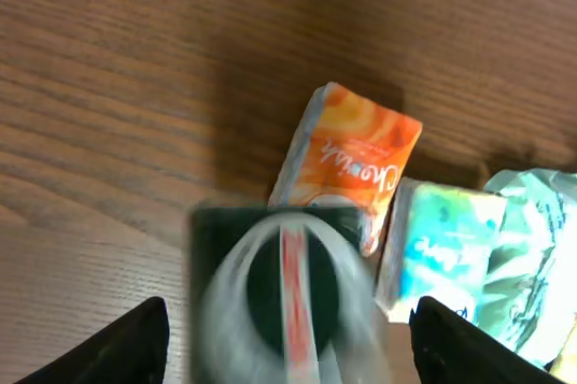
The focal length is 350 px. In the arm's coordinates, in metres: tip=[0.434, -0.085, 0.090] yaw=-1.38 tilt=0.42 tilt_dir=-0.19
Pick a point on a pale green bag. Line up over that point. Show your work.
Pale green bag: pixel (537, 247)
Spot straight below the gripper: (256, 243)
Error right in the image ≈ 0.144 m
Error up in the image ≈ 0.001 m
Image right, in the arm's axes = (cos(yaw), sin(yaw)) = (cos(-1.38), sin(-1.38)) = (0.190, -0.982)
Image up, in the arm's axes = (-sin(yaw), cos(yaw)) = (0.982, 0.190)
Move = error right × image right + error up × image up = 0.144 × (0.190, -0.982) + 0.001 × (0.982, 0.190) = (0.028, -0.141) m
Target = tip + move = (0.434, -0.085) + (0.028, -0.141) = (0.462, -0.226) m
Distance to move = √(0.028² + (-0.141)²) = 0.144 m
Lined up to begin with (within 0.02 m)? 0.144 ≥ 0.02, so no
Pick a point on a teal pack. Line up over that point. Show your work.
Teal pack: pixel (437, 253)
Spot straight below the gripper: (256, 243)
Error right in the image ≈ 0.086 m
Error up in the image ≈ 0.000 m
Image right, in the arm's axes = (cos(yaw), sin(yaw)) = (cos(-1.38), sin(-1.38)) = (0.190, -0.982)
Image up, in the arm's axes = (-sin(yaw), cos(yaw)) = (0.982, 0.190)
Move = error right × image right + error up × image up = 0.086 × (0.190, -0.982) + 0.000 × (0.982, 0.190) = (0.016, -0.084) m
Target = tip + move = (0.434, -0.085) + (0.016, -0.084) = (0.450, -0.169) m
Distance to move = √(0.016² + (-0.084)²) = 0.086 m
Lined up to begin with (within 0.02 m)? 0.086 ≥ 0.02, so no
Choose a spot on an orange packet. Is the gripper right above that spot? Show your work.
Orange packet: pixel (350, 161)
Spot straight below the gripper: (256, 243)
Error right in the image ≈ 0.041 m
Error up in the image ≈ 0.044 m
Image right, in the arm's axes = (cos(yaw), sin(yaw)) = (cos(-1.38), sin(-1.38)) = (0.190, -0.982)
Image up, in the arm's axes = (-sin(yaw), cos(yaw)) = (0.982, 0.190)
Move = error right × image right + error up × image up = 0.041 × (0.190, -0.982) + 0.044 × (0.982, 0.190) = (0.051, -0.032) m
Target = tip + move = (0.434, -0.085) + (0.051, -0.032) = (0.485, -0.117) m
Distance to move = √(0.051² + (-0.032)²) = 0.060 m
Lined up (within 0.02 m)? 0.060 ≥ 0.02, so no
